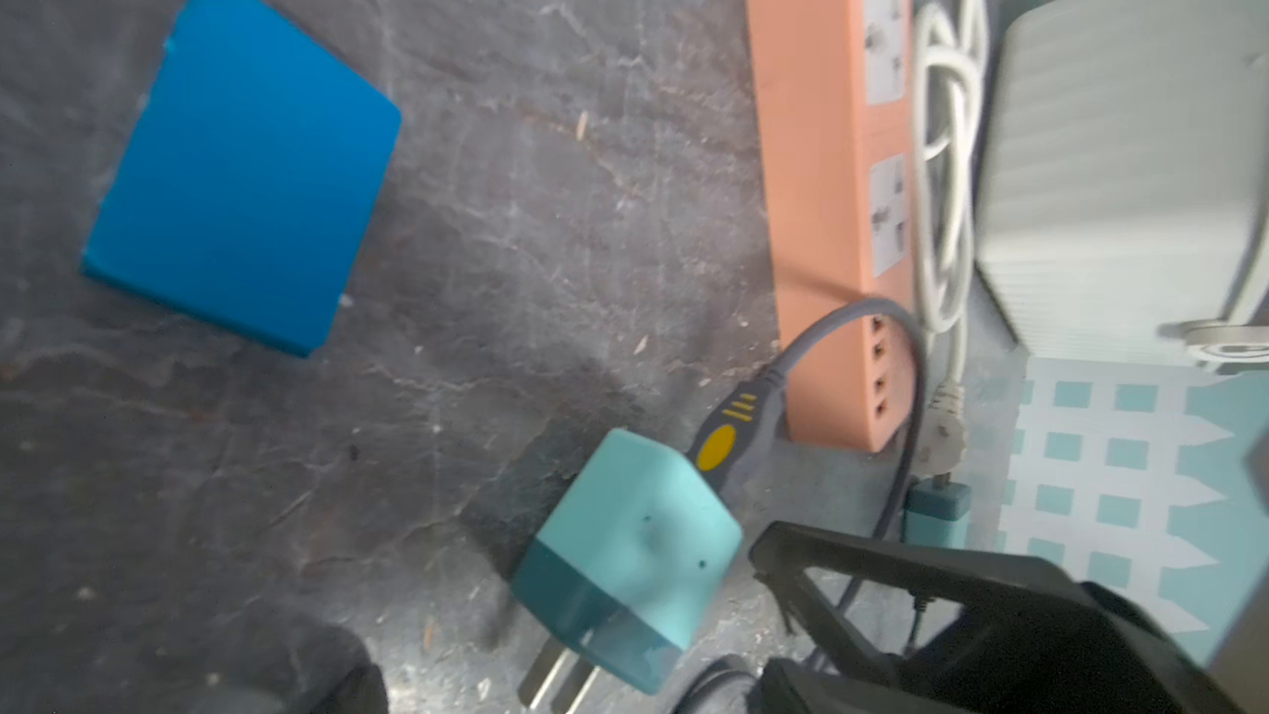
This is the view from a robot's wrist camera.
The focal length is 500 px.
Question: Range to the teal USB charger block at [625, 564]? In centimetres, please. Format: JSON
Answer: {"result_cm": 10.3}

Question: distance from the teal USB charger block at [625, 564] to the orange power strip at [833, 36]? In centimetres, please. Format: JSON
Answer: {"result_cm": 15.1}

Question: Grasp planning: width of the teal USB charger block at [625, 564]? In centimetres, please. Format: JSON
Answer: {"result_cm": 4.0}

